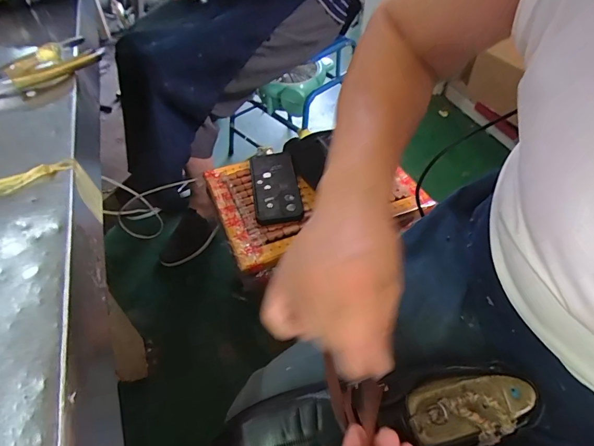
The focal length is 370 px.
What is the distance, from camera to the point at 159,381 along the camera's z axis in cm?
90.3

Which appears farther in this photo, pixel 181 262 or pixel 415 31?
pixel 181 262

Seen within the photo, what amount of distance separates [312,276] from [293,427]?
0.511 ft

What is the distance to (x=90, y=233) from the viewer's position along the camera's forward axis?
0.305 m

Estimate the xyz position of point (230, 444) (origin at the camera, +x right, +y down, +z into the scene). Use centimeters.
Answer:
(-5.6, 18.8, 31.4)

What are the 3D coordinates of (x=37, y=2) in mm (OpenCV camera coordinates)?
(-417, -354, 596)

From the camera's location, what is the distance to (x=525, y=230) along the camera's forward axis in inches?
10.58

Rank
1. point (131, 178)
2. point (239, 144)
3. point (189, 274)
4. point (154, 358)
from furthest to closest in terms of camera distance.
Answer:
1. point (239, 144)
2. point (131, 178)
3. point (189, 274)
4. point (154, 358)

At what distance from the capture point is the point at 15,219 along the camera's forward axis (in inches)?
11.07

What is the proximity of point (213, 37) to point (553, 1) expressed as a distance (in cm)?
82.6

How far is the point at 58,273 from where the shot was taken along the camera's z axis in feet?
0.813

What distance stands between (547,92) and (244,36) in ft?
2.568

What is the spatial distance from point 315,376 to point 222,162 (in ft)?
4.259

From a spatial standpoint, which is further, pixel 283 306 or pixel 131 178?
pixel 131 178

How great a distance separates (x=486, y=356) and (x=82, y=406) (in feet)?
1.082

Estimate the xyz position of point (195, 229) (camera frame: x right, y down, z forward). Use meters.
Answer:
(-0.326, 0.019, 1.193)

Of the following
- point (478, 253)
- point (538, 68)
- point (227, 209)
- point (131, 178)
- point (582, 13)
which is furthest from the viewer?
point (131, 178)

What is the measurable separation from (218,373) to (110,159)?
2.660ft

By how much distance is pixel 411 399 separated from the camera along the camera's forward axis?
10.79 inches

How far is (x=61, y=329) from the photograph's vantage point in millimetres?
221

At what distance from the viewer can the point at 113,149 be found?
131.5cm

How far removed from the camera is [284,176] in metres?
0.673

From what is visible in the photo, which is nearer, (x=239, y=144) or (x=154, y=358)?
(x=154, y=358)
